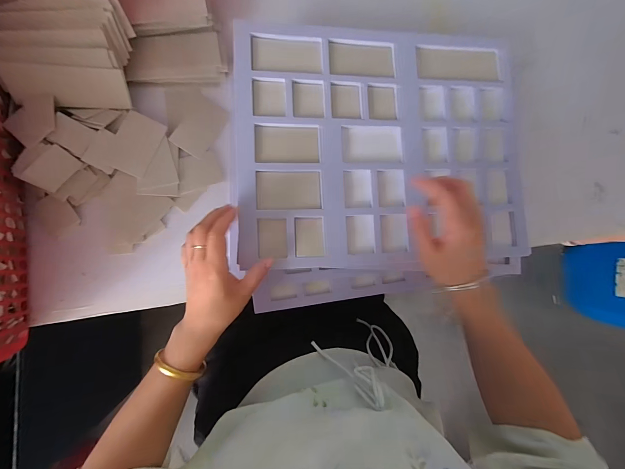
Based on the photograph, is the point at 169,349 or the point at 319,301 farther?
the point at 319,301

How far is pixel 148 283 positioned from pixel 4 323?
0.159 meters

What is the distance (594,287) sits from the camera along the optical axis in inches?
47.00

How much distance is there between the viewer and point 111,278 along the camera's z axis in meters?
0.425

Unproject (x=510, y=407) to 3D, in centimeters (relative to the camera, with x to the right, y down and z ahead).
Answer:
(22.8, 19.9, 33.7)

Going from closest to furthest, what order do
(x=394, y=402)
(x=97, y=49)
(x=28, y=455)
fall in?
(x=394, y=402) < (x=97, y=49) < (x=28, y=455)

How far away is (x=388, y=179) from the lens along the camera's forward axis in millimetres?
426

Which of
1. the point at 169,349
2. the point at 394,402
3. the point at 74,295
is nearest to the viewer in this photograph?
the point at 394,402

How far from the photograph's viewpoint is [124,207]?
425 mm

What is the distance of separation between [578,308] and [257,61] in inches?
65.14

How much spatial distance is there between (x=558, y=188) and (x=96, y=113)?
830 mm

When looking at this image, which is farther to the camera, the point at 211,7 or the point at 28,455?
the point at 28,455

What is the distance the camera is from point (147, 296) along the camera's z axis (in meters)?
0.430

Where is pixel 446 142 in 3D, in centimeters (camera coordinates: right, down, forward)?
(20.3, -13.9, 43.8)

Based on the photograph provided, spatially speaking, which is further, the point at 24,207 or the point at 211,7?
the point at 211,7

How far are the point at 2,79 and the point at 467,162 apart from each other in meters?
0.644

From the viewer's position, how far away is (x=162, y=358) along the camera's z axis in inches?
13.10

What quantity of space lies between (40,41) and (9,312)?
340 millimetres

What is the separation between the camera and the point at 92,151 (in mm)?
406

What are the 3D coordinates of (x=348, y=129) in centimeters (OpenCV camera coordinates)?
(5.2, -15.3, 42.3)

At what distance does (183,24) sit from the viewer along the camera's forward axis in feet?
1.423

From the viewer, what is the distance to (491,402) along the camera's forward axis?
352 mm
